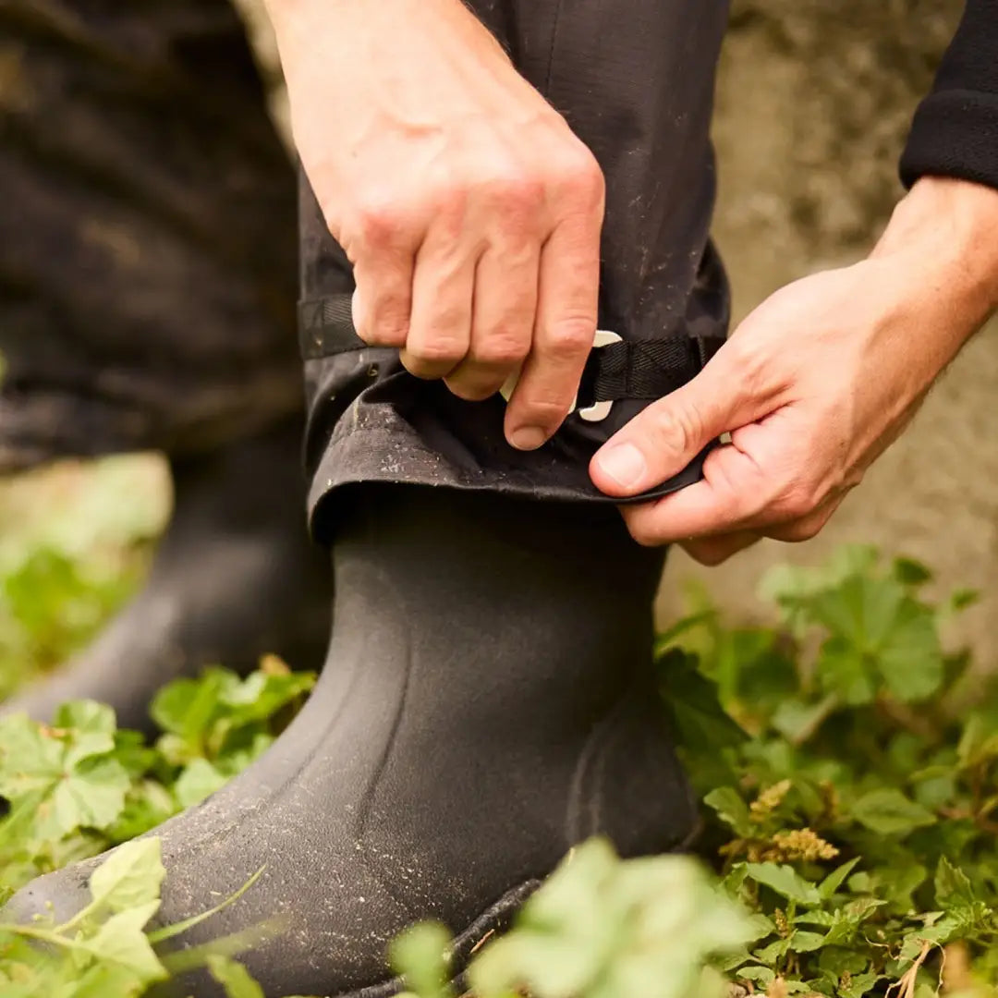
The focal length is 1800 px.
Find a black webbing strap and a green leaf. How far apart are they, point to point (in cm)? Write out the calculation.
Black webbing strap: pixel (598, 375), depth ≈ 62.2 cm
Green leaf: pixel (697, 706), depth ≈ 74.2 cm
Offset across the image ≈ 13.6 cm
Depth offset = 74.2 - 62.2 = 12.0 cm
Total distance = √(offset across the image² + depth offset²) = √(13.6² + 12.0²) = 18.1 cm
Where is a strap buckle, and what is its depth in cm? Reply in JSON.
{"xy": [589, 410], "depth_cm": 62.0}
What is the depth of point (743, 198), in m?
0.911
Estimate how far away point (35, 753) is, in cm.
68.0
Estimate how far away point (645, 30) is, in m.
0.618
